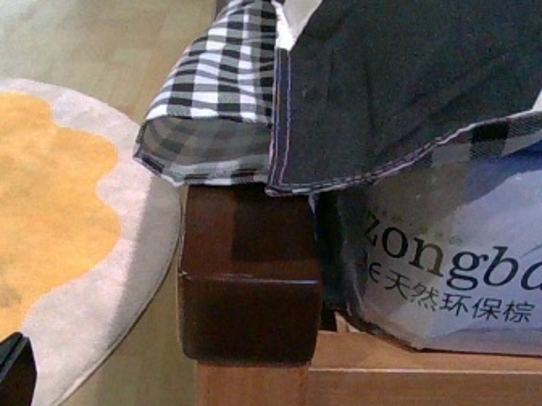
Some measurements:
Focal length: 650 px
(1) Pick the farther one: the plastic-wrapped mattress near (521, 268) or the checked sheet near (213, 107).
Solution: checked sheet
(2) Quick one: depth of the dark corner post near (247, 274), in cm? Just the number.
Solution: 21.8
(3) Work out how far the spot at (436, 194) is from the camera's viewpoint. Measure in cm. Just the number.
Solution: 22.5
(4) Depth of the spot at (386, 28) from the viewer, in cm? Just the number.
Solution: 21.7
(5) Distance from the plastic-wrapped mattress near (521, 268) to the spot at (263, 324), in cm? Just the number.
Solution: 9.3
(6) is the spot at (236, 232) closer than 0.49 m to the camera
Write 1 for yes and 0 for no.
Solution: 1
